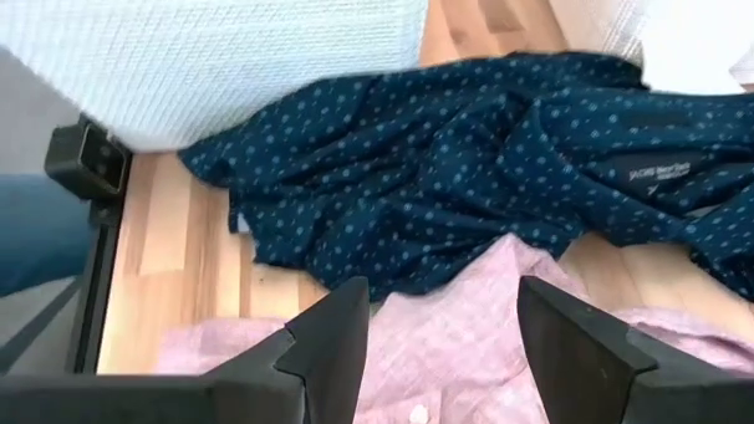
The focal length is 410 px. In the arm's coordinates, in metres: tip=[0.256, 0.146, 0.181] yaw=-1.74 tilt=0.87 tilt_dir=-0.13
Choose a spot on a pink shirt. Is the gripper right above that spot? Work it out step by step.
Pink shirt: at (449, 396)
Going straight down, the gripper lands at: (433, 364)
Gap right in the picture ≈ 0.008 m
Gap up in the picture ≈ -0.015 m
Picture right, in the arm's axes = (cos(yaw), sin(yaw)) = (cos(-1.74), sin(-1.74)) = (-0.168, -0.986)
Picture up, in the arm's axes = (-sin(yaw), cos(yaw)) = (0.986, -0.168)
Move = gap right · picture right + gap up · picture up = 0.008 · (-0.168, -0.986) + (-0.015) · (0.986, -0.168) = (-0.016, -0.005) m
New position = tip + move = (0.256, 0.146) + (-0.016, -0.005) = (0.240, 0.141) m
Distance to move = √((-0.016)² + (-0.005)²) = 0.017 m
Lined up (within 0.02 m)? 0.017 < 0.02, so yes
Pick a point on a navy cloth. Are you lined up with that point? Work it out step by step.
Navy cloth: at (393, 167)
Going straight down, the gripper lands at: (433, 364)
Gap right in the picture ≈ -0.024 m
Gap up in the picture ≈ 0.155 m
Picture right, in the arm's axes = (cos(yaw), sin(yaw)) = (cos(-1.74), sin(-1.74)) = (-0.168, -0.986)
Picture up, in the arm's axes = (-sin(yaw), cos(yaw)) = (0.986, -0.168)
Move = gap right · picture right + gap up · picture up = -0.024 · (-0.168, -0.986) + 0.155 · (0.986, -0.168) = (0.157, -0.002) m
New position = tip + move = (0.256, 0.146) + (0.157, -0.002) = (0.413, 0.144) m
Distance to move = √(0.157² + (-0.002)²) = 0.157 m
Lined up (within 0.02 m)? 0.157 ≥ 0.02, so no
